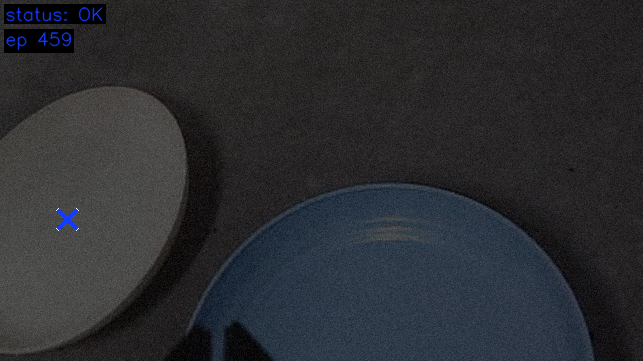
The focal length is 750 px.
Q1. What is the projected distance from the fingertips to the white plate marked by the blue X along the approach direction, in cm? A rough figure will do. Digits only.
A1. 37

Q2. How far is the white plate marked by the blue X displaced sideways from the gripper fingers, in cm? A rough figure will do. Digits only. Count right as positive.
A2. -10

